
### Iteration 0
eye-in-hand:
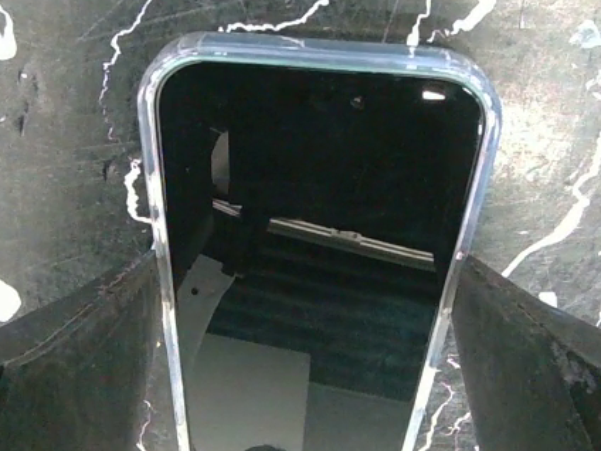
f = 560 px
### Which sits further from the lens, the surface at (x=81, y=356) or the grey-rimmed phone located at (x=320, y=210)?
the grey-rimmed phone located at (x=320, y=210)

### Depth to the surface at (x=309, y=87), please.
11.5 cm

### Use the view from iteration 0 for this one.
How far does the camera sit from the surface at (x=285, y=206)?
13.3 cm


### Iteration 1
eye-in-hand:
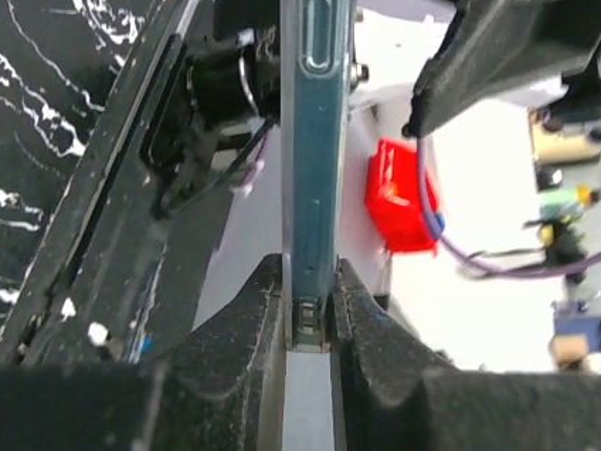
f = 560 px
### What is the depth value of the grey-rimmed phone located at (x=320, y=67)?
8.0 cm

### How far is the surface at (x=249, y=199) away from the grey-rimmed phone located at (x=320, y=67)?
47.4 cm

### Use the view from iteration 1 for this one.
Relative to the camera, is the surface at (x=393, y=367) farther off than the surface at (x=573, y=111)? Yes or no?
no

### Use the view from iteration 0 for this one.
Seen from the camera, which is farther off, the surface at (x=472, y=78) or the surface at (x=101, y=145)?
the surface at (x=101, y=145)

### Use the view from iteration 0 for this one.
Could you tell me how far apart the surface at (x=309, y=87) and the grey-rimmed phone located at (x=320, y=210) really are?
3.1 cm

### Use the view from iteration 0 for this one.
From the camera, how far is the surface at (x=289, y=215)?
13.4 cm

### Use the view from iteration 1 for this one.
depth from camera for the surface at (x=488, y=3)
10.9 cm

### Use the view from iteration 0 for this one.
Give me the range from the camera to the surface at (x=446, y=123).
11.6 cm

